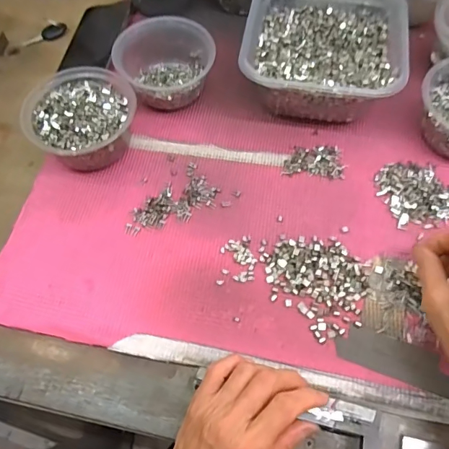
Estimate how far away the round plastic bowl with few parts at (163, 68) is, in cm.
49.1
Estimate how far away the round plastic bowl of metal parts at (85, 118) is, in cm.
46.5
